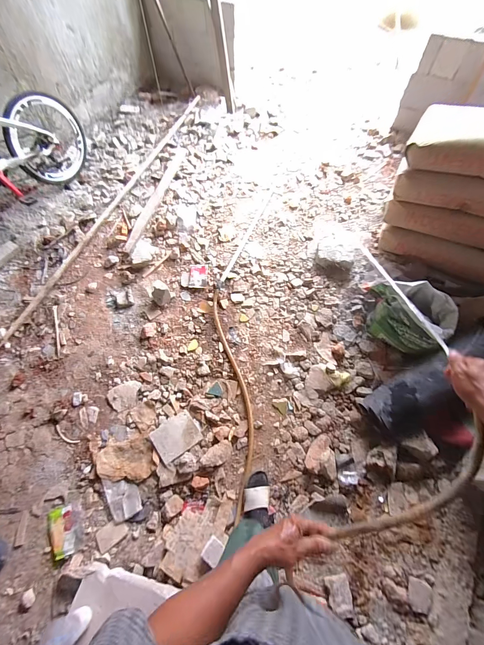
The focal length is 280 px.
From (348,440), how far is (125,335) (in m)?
1.196

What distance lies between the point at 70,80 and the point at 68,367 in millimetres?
2111

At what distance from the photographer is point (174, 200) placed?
185.6 centimetres

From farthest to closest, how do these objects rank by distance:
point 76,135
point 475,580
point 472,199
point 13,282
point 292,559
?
point 76,135, point 13,282, point 472,199, point 475,580, point 292,559

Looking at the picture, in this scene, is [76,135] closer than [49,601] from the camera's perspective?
No

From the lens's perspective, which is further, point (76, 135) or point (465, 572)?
point (76, 135)

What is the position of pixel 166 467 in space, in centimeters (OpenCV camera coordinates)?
(-32.5, 62.4, 119.2)

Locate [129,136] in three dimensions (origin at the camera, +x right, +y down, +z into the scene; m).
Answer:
(-0.894, -1.480, 2.208)

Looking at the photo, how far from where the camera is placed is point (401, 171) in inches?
48.37

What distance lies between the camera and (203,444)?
4.039ft

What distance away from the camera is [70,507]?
3.761ft

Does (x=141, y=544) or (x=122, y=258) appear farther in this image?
(x=122, y=258)

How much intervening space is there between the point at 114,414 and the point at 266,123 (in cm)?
236.3

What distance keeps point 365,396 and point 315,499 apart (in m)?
0.479

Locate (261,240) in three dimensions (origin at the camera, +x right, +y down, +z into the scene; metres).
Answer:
(0.118, -0.504, 1.705)

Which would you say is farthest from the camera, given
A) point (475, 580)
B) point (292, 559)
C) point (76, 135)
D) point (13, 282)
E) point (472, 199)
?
point (76, 135)

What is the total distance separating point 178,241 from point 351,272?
1037 mm

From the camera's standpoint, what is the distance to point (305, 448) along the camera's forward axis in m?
1.209

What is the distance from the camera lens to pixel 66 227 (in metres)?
1.774

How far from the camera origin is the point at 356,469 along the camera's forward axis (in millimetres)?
1159

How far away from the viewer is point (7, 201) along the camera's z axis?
188.9 centimetres

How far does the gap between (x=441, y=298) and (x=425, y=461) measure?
26.49 inches

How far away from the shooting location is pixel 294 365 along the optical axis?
4.422 feet
